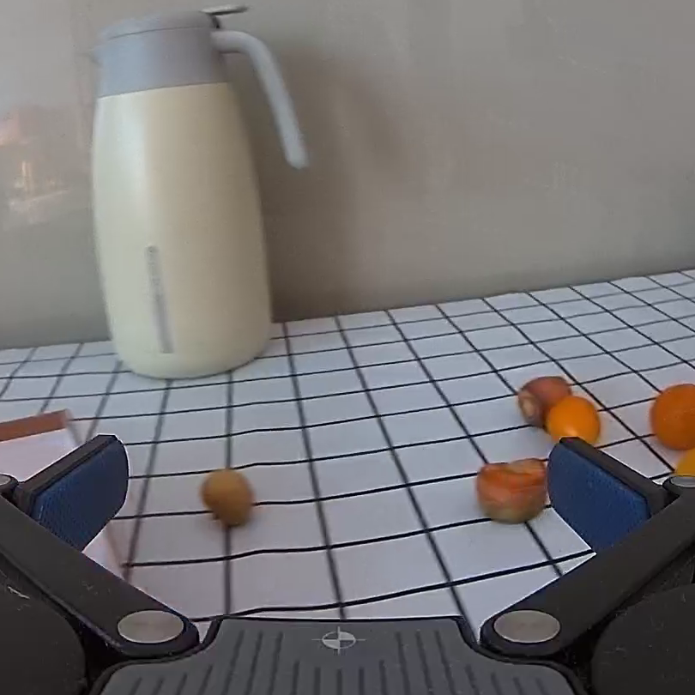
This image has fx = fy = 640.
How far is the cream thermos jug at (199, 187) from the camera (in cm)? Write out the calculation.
Real span: about 27.4 cm
Opposite edges: (199, 11), (199, 375)
Apparent span = 375 - 11 = 364 px
Depth = focal length * real span / apparent span = 640 * 27.4 / 364 = 48.2 cm
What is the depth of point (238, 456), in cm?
37.2
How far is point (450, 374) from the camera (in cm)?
45.8
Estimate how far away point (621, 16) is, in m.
0.595
